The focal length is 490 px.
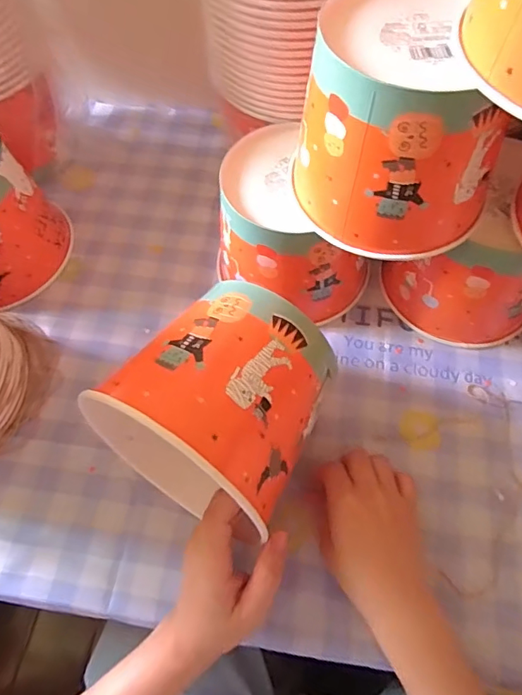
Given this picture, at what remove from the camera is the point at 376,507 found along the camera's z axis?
0.38m

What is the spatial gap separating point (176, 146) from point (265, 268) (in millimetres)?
304

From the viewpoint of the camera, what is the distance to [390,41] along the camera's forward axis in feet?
0.94

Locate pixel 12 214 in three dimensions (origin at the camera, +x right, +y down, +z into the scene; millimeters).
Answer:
(-237, -131, 465)

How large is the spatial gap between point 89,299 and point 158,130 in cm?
27.6

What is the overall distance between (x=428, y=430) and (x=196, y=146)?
1.501 ft

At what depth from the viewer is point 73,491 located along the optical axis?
1.446ft

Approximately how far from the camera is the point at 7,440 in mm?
466

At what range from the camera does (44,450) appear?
0.46 m

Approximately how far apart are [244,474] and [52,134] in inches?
18.53

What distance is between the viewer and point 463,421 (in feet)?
1.47

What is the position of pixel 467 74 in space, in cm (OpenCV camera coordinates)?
(11.6, -15.4, 25.3)

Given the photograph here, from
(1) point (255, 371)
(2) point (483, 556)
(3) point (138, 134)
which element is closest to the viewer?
(1) point (255, 371)

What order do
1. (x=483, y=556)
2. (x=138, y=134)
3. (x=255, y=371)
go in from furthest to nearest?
1. (x=138, y=134)
2. (x=483, y=556)
3. (x=255, y=371)

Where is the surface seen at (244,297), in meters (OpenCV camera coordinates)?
(-0.011, -0.040, 0.365)

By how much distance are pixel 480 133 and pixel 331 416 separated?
0.889 feet

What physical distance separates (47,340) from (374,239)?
346 millimetres

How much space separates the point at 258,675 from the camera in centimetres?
55.4

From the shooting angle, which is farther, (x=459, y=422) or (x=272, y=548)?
(x=459, y=422)

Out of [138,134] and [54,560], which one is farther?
[138,134]

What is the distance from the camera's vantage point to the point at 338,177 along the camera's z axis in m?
0.33

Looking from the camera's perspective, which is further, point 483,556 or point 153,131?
point 153,131

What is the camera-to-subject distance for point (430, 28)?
0.29 metres
